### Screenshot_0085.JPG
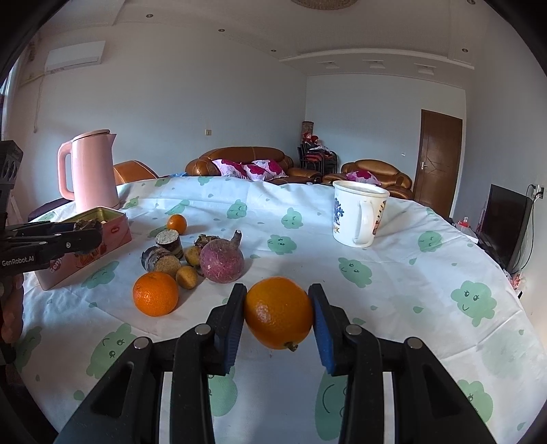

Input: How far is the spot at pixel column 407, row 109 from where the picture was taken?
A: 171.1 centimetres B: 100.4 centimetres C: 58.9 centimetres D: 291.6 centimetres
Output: D
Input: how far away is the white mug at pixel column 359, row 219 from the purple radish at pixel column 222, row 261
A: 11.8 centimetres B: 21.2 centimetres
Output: B
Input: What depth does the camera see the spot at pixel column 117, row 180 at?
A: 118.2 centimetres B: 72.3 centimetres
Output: A
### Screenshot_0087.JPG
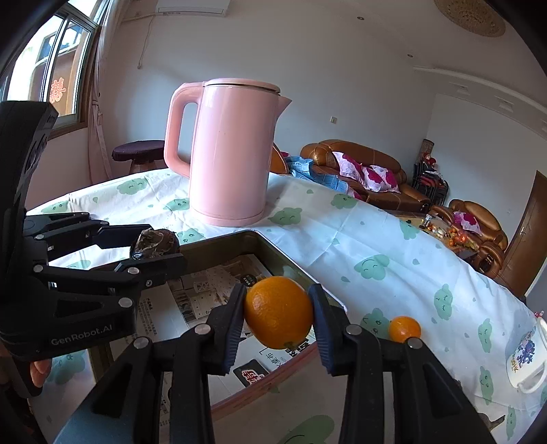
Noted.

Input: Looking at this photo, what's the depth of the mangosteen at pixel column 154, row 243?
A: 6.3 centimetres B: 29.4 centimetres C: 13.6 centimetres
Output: C
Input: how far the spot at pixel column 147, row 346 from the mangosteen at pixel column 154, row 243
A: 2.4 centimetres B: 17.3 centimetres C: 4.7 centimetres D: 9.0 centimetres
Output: D
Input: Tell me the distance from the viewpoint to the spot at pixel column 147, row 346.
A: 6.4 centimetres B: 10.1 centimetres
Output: A
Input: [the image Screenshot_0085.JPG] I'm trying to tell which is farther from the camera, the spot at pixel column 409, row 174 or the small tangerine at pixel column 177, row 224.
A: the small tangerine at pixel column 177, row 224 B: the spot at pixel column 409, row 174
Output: B
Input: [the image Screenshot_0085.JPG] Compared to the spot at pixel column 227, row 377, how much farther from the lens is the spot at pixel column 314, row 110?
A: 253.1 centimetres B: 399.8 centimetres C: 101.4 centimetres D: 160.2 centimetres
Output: B
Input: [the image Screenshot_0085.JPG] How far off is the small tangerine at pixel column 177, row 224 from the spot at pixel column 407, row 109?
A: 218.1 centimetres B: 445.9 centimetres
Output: B
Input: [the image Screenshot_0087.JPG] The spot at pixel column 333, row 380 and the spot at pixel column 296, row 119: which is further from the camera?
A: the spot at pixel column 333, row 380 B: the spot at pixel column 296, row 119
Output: B
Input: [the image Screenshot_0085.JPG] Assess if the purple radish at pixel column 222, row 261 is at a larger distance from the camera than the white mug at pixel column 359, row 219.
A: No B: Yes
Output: A
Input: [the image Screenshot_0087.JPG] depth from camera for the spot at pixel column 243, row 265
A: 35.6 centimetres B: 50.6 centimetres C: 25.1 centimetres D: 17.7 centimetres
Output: C
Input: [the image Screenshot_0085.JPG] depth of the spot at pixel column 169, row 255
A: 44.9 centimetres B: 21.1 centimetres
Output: B
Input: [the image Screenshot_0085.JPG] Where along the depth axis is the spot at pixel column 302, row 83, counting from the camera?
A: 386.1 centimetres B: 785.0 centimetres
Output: A
